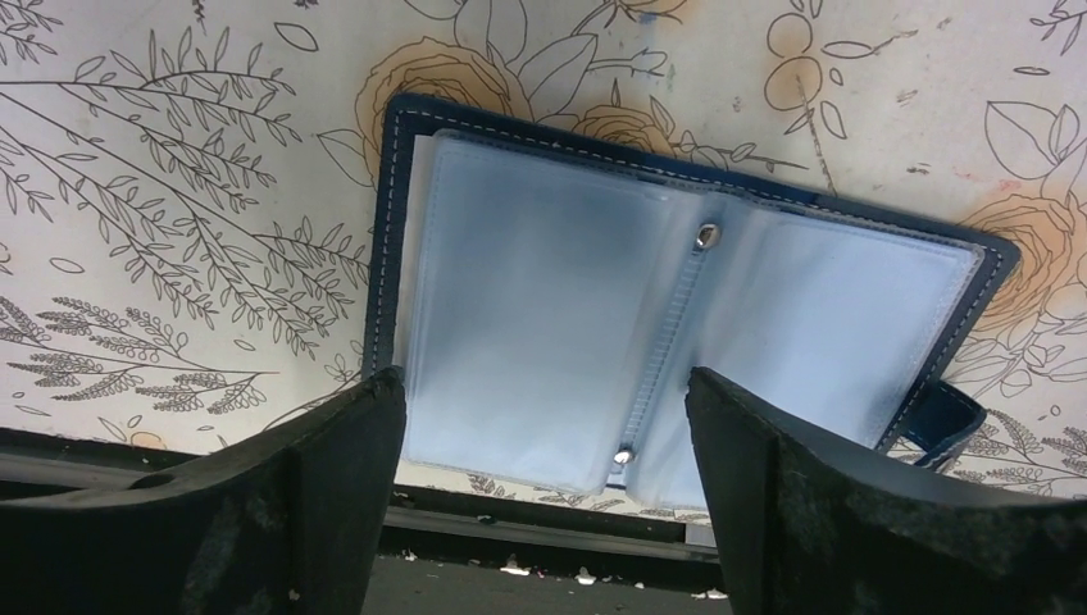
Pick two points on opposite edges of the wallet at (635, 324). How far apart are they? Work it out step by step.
Physical size ≈ 16.4 cm
Edges: (370, 269), (959, 392)
Size in the image = √((959 − 370)² + (392 − 269)²) = 602 px
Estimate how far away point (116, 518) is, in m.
0.051
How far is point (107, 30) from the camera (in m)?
0.117
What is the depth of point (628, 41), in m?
0.119
